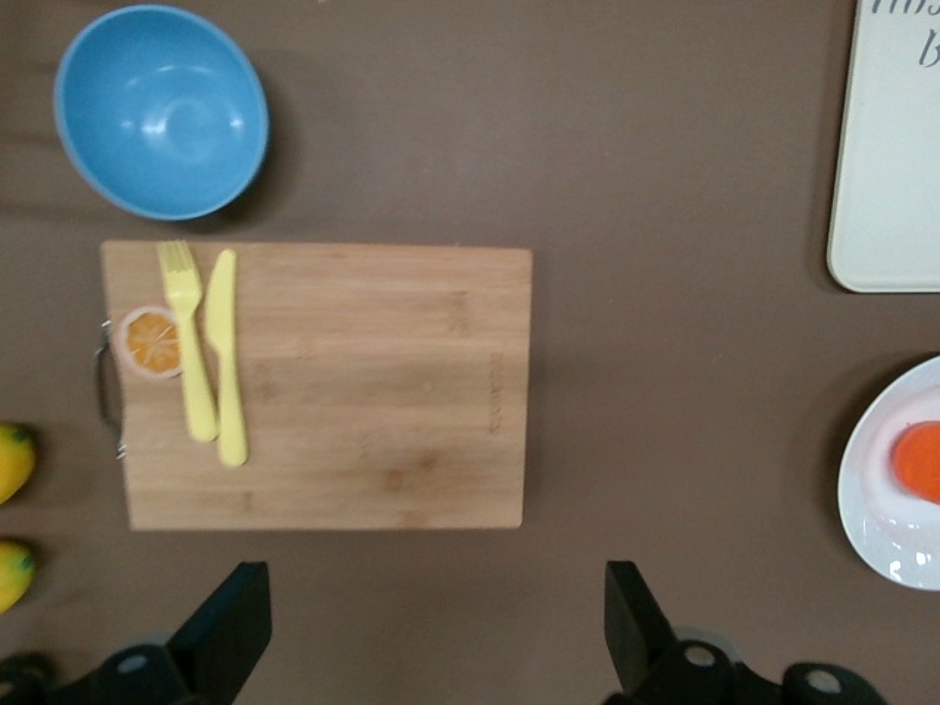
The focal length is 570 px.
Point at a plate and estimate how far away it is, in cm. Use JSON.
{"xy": [892, 528], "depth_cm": 52.2}
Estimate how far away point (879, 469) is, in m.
0.512
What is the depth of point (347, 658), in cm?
52.0
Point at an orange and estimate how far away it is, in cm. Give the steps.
Position in the image: (149, 345)
Edges: (148, 306), (148, 376)
Span in pixels = 376 - 306 = 70 px
Real span: about 5.6 cm
Distance = focal length * real span / span in pixels = 570 * 5.6 / 70 = 45.6 cm
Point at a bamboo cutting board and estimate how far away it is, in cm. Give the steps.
Position in the image: (384, 353)
Edges: (121, 386), (526, 386)
Span in pixels = 526 - 121 = 405 px
Real span: about 32.4 cm
Distance = focal length * real span / span in pixels = 570 * 32.4 / 405 = 45.6 cm
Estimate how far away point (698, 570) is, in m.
0.526
